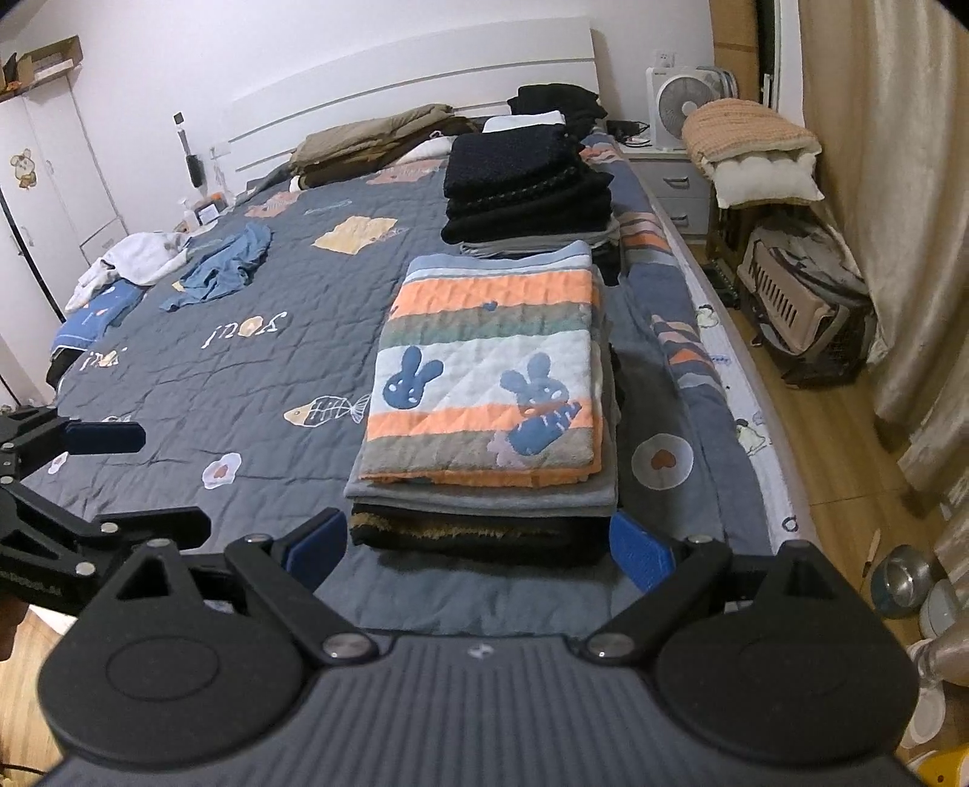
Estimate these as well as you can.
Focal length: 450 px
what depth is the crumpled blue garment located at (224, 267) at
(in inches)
37 inches
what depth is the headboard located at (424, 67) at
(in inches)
55 inches
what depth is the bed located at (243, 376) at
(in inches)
24 inches
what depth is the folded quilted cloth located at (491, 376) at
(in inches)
14 inches
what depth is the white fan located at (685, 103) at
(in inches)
49 inches
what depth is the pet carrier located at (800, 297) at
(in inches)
36 inches
